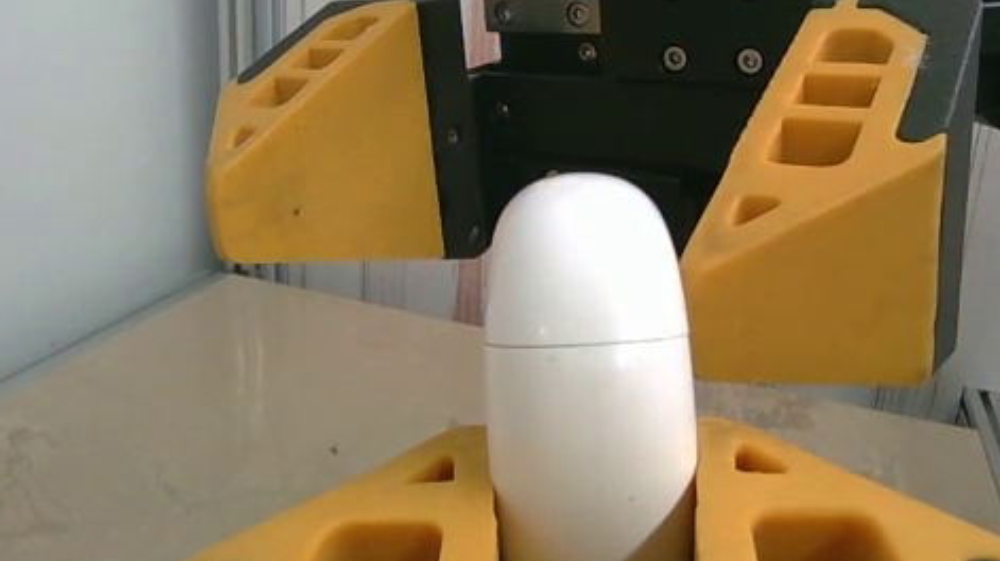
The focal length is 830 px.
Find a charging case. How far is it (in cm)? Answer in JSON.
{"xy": [591, 381], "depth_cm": 7.1}
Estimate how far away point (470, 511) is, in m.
0.07
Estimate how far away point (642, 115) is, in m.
0.18
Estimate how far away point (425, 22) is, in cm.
17.3
